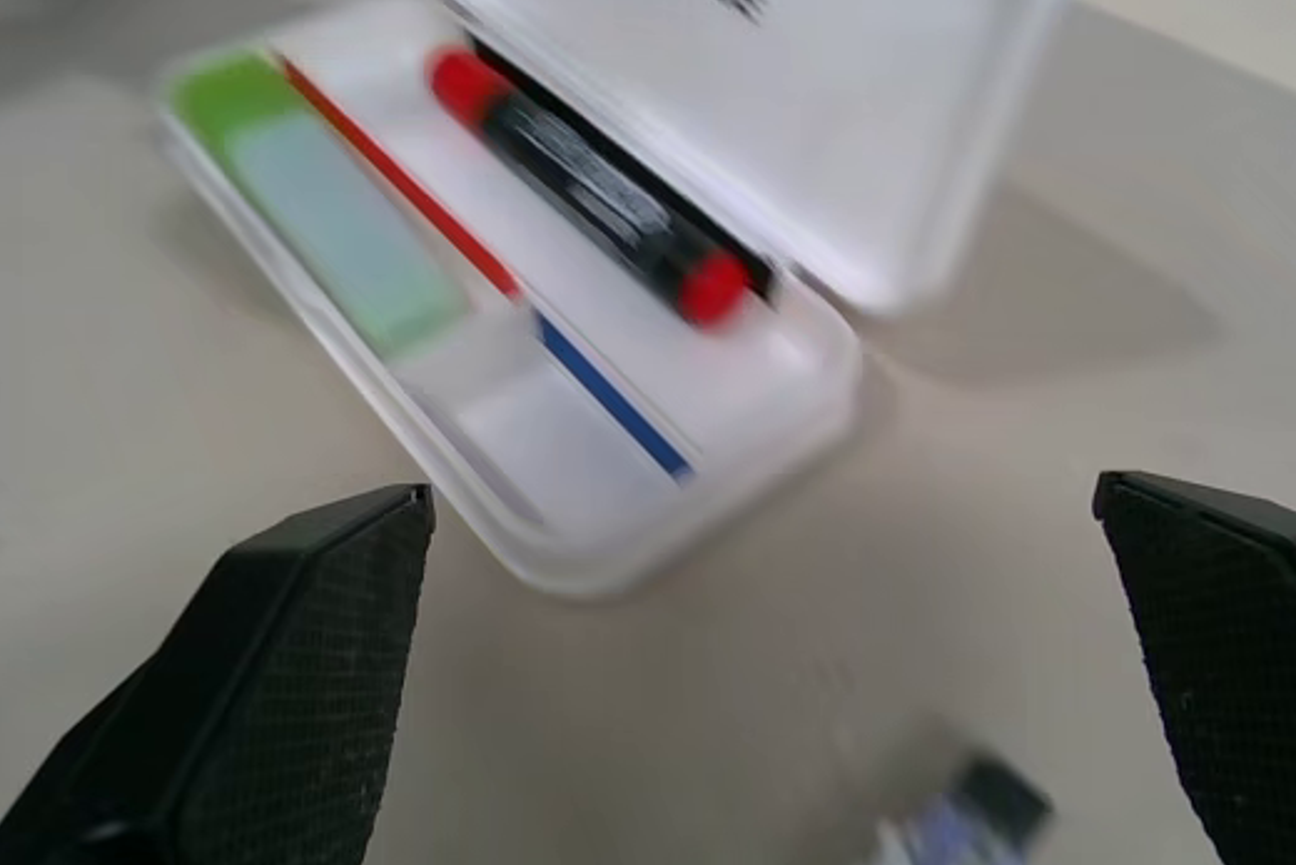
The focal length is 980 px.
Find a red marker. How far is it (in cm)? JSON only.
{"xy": [661, 248], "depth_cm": 23.4}
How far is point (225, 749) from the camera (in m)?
0.06
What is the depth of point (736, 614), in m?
0.19
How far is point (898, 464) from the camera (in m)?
0.22
